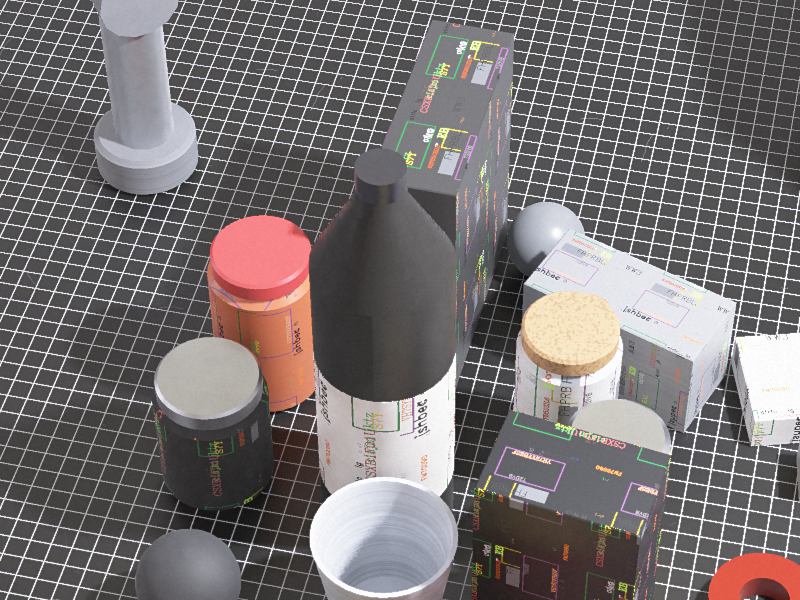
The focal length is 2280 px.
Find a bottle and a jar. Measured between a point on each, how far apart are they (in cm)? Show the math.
Bottle: at (384, 336), depth ≈ 133.3 cm
Jar: at (213, 423), depth ≈ 144.7 cm
Offset across the image ≈ 12.3 cm
Depth offset = 144.7 - 133.3 = 11.4 cm
Total distance = sqrt(offset across the image^2 + depth offset^2) = sqrt(12.3^2 + 11.4^2) = 16.8 cm
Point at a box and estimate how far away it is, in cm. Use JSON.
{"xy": [652, 323], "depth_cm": 152.3}
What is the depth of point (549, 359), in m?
1.433
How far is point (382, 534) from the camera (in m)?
1.452
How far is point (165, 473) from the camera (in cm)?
151.1
